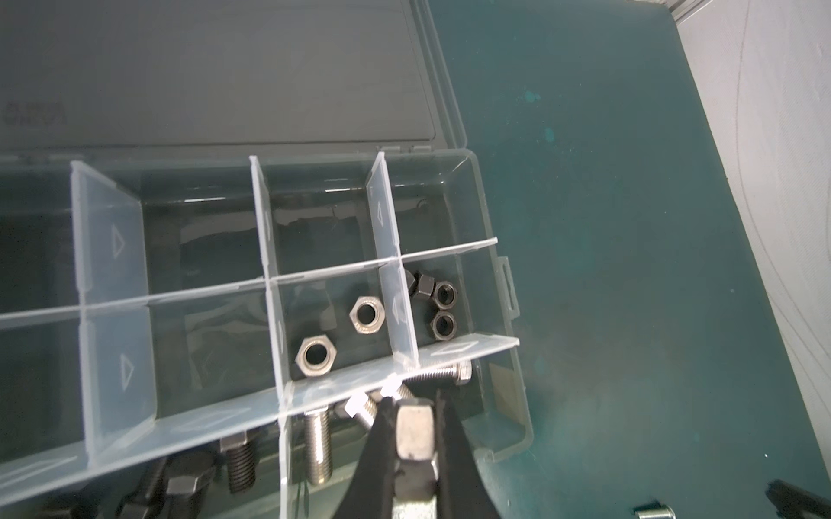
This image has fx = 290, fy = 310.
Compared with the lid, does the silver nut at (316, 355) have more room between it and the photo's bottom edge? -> no
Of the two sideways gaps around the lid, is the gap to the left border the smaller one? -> yes
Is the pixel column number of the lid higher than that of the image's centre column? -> no
